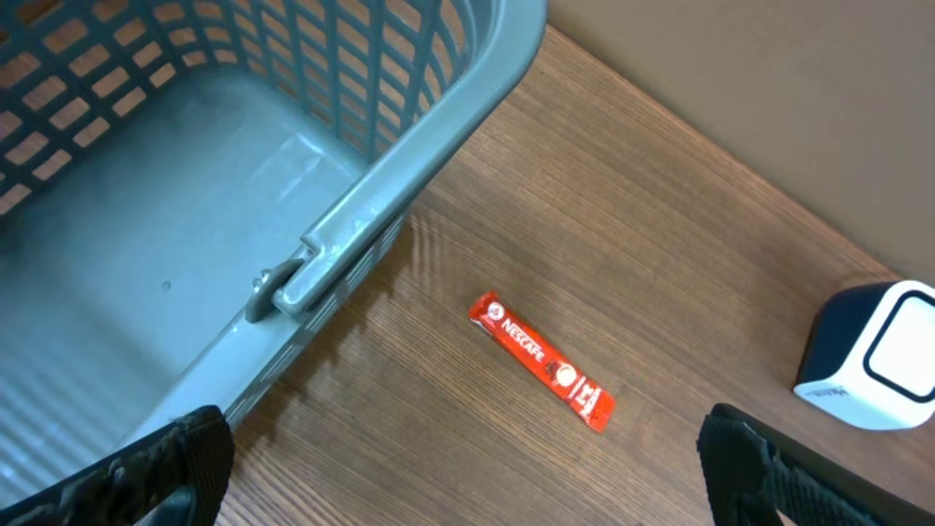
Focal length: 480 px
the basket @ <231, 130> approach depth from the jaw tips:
35cm
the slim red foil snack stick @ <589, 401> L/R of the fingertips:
right
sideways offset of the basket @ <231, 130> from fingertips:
21cm to the left
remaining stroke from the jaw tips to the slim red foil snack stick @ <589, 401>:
25cm
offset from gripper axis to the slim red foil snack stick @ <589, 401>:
11cm to the right and 22cm down
